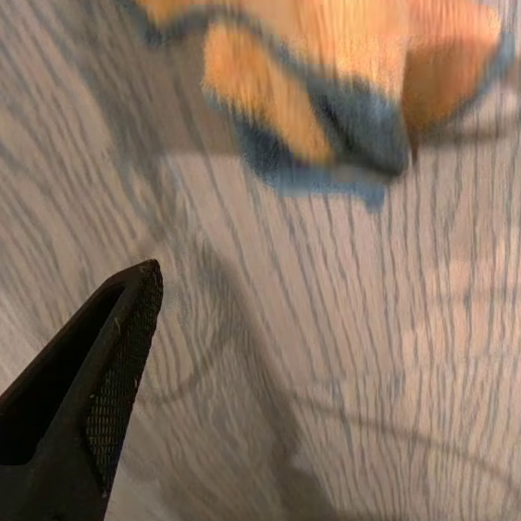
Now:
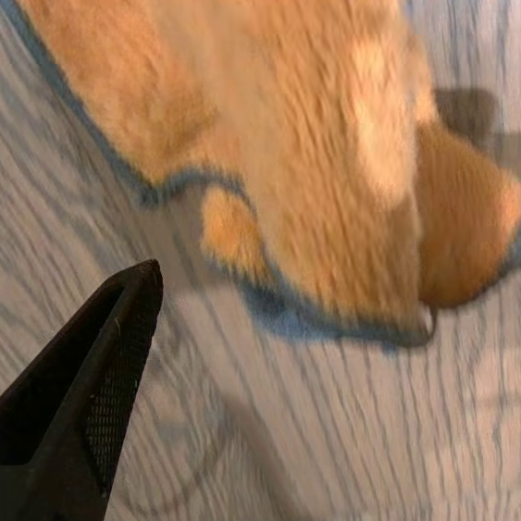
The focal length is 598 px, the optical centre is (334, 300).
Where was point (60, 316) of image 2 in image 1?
[62, 163]
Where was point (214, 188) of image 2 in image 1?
[217, 21]
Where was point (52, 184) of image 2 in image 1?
[59, 21]
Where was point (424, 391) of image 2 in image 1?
[402, 253]
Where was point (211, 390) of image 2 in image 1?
[204, 246]
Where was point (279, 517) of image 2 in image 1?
[264, 383]
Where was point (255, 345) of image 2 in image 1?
[248, 200]
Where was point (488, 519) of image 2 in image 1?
[456, 389]
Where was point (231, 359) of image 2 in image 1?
[225, 214]
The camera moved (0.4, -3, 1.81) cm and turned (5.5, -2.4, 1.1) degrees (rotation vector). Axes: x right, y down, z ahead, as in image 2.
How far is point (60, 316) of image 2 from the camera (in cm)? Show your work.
Match in image 1: (62, 163)
Lens distortion: small
Without the rotation = (62, 163) rotated by (-5.5, 2.4, -1.1) degrees = (94, 229)
Parallax in y = 229 - 316 = -87 px
Pixels from centre = 229 - 300 = -71 px
Depth = (focal length * move down - pixels from centre * move ahead) / parallax = (598 * (-3) - (-71) * 1.81) / (-87) = (-1794 - (-128.51)) / (-87) = -1665.49 / (-87) = 19.1 cm
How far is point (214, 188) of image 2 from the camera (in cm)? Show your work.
Match in image 1: (217, 21)
Lens distortion: small
Without the rotation = (217, 21) rotated by (-5.5, 2.4, -1.1) degrees = (242, 92)
Parallax in y = 92 - 188 = -96 px
Pixels from centre = 92 - 300 = -208 px
Depth = (focal length * move down - pixels from centre * move ahead) / parallax = (598 * (-3) - (-208) * 1.81) / (-96) = (-1794 - (-376.48)) / (-96) = -1417.52 / (-96) = 14.8 cm
